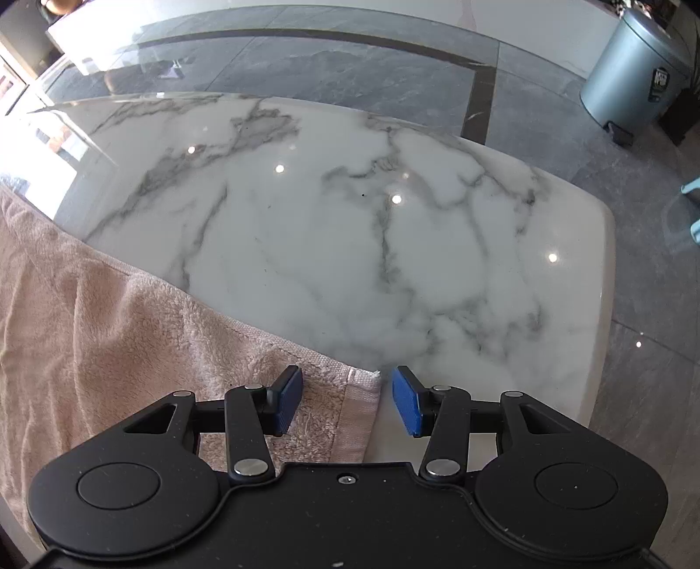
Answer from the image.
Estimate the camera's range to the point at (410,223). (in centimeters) I'd say 18.4 centimeters.
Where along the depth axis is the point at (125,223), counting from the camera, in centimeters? It's about 19.9 centimeters away.
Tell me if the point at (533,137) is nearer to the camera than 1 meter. Yes
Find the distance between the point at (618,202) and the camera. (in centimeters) It's roughly 59.7 centimeters from the lens.
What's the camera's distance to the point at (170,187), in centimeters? 20.3 centimeters or so.
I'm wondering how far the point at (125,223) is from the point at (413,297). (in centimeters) About 21.0 centimeters, straight-line.
